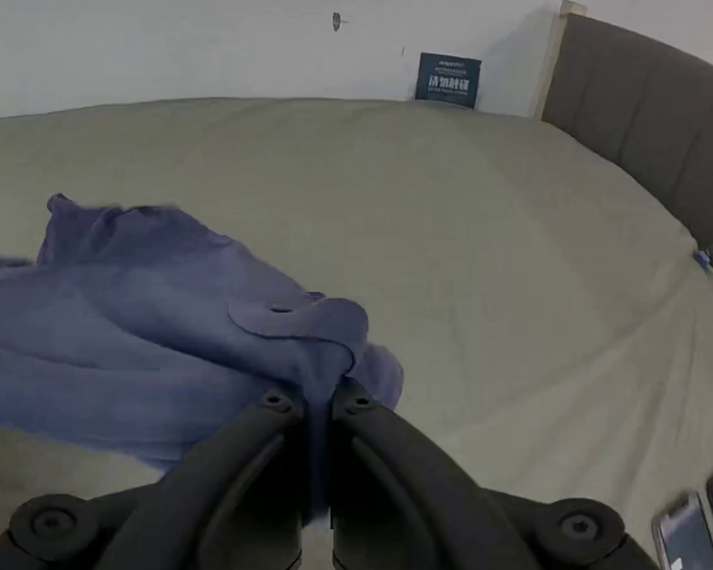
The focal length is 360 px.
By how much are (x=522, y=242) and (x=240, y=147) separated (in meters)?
0.44

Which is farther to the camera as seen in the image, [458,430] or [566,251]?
[566,251]

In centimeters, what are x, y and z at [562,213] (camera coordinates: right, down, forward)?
(30.0, -9.2, 47.1)

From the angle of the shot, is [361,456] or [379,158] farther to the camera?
[379,158]

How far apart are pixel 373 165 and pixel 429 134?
19.0 cm

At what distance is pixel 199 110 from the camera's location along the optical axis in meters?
0.65

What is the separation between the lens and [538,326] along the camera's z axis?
33.4 cm

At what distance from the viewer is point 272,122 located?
2.029 ft

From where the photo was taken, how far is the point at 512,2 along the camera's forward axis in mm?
678

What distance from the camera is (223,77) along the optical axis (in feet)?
2.38

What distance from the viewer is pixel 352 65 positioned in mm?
763

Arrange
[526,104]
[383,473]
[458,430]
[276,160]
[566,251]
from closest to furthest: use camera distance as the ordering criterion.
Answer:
1. [383,473]
2. [458,430]
3. [566,251]
4. [276,160]
5. [526,104]

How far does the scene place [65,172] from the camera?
43.5 cm

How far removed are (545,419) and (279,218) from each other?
344 millimetres

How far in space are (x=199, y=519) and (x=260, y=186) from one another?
0.45 metres

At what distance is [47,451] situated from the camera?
0.19 meters

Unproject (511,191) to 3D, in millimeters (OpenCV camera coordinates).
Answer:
(236, -133, 506)

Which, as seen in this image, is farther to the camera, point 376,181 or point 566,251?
point 376,181

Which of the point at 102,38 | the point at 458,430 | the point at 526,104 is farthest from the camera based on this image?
the point at 526,104

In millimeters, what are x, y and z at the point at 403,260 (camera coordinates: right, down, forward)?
(50, -25, 384)

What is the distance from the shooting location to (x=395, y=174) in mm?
513

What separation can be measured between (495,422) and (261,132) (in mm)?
562

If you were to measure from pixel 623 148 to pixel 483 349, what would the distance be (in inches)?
23.29
